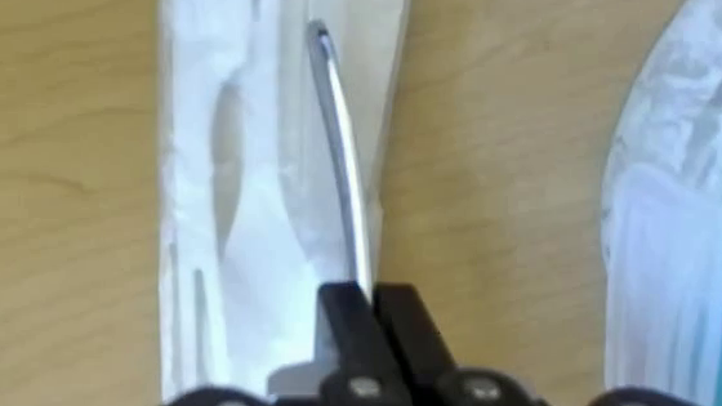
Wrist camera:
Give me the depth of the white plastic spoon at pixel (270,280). 22 centimeters
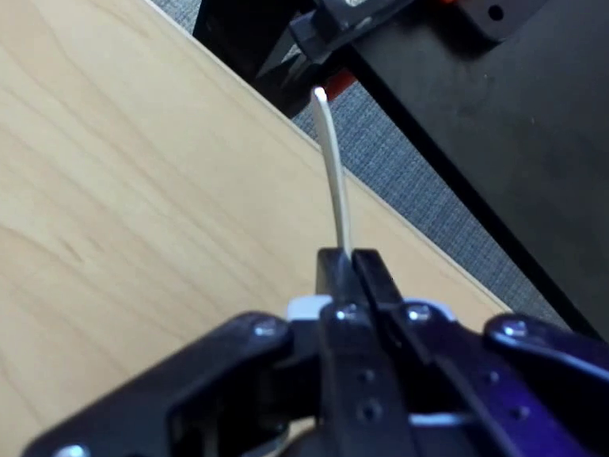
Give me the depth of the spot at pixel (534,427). 9 centimeters
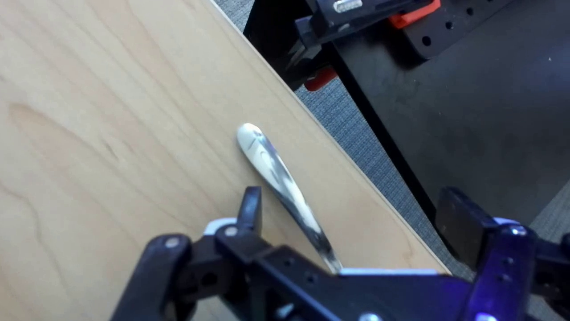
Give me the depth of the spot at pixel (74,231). 14 centimeters
